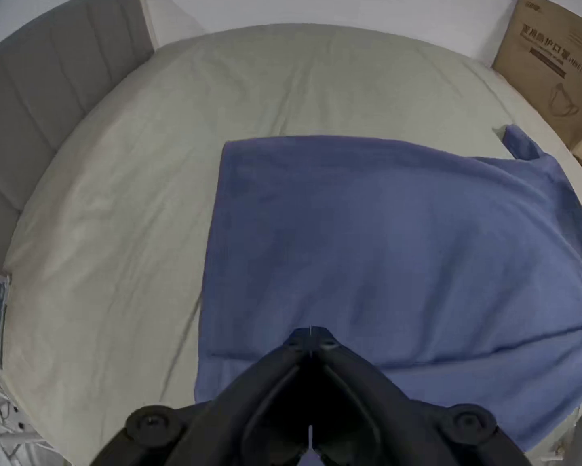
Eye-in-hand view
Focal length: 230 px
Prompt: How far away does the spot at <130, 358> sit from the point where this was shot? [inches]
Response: 5.8in.

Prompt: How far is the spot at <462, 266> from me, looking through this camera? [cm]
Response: 16.9cm.

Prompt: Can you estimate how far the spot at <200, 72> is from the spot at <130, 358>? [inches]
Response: 20.4in.

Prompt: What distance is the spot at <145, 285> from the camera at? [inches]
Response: 7.0in.

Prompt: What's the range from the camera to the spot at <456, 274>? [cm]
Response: 16.6cm.

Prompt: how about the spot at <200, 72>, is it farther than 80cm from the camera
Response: No.

